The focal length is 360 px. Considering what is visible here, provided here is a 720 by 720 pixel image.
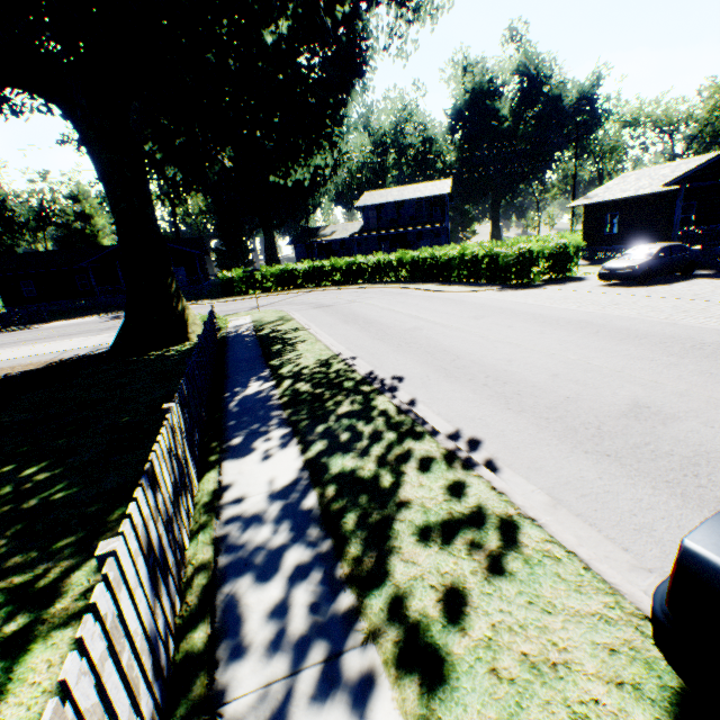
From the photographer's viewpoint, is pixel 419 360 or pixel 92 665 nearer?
pixel 92 665

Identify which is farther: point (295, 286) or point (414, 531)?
point (295, 286)

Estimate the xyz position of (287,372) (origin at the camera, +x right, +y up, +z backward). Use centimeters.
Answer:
(-186, -33, -924)

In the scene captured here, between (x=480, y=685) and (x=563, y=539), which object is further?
(x=563, y=539)

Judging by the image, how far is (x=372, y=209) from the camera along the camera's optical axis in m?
44.8

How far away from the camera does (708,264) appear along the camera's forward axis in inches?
749

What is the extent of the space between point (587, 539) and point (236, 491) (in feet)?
13.1

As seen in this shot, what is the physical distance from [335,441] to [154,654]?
338 centimetres

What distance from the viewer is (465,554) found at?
3367mm

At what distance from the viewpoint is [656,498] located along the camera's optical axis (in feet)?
12.8

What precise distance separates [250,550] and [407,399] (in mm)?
4176

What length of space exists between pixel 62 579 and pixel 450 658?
3901 mm

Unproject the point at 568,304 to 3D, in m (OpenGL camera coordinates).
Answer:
(8.05, 2.15, -13.89)

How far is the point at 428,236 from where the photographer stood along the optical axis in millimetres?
44062

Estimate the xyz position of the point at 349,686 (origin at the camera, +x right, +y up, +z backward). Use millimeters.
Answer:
(-73, -2222, -2447)

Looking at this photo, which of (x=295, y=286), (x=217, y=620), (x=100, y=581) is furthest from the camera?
(x=295, y=286)

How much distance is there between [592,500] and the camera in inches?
158

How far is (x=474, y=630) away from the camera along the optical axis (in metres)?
2.70

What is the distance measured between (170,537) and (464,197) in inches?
3312

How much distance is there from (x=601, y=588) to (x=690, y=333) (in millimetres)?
9185

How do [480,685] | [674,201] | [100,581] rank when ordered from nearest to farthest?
1. [480,685]
2. [100,581]
3. [674,201]

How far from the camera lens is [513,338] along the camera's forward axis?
1039cm

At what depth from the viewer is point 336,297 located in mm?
24000
